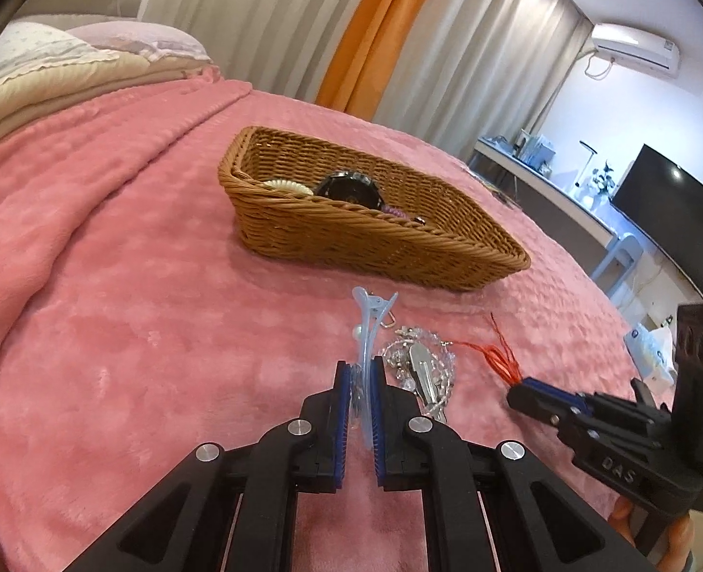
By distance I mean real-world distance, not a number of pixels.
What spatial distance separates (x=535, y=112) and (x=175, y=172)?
2.74 metres

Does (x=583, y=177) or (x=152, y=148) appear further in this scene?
(x=583, y=177)

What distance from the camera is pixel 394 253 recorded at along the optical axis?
0.22m

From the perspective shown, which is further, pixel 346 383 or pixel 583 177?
pixel 583 177

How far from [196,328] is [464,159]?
2.43 metres

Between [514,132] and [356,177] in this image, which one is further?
[514,132]

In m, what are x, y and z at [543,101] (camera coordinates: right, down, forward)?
(1.613, -1.599, 1.779)

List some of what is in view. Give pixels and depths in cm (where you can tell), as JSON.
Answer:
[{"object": "pink blanket", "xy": [119, 313], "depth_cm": 12.2}, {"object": "cream coiled band", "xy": [283, 187]}, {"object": "pale blue hair clip", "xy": [367, 343]}]

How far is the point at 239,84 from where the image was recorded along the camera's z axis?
0.91 m

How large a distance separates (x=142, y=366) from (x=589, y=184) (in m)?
2.37

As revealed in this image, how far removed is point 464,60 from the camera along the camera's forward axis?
158.5cm

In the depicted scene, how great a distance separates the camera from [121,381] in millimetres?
98

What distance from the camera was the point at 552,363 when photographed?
0.24 m

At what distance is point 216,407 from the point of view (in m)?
0.11

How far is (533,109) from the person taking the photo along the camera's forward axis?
1.86 m

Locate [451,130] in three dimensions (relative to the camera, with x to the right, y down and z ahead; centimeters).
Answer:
(74.3, -118.4, 193.8)

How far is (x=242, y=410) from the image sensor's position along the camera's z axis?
0.12 meters

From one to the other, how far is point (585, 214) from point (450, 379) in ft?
5.12
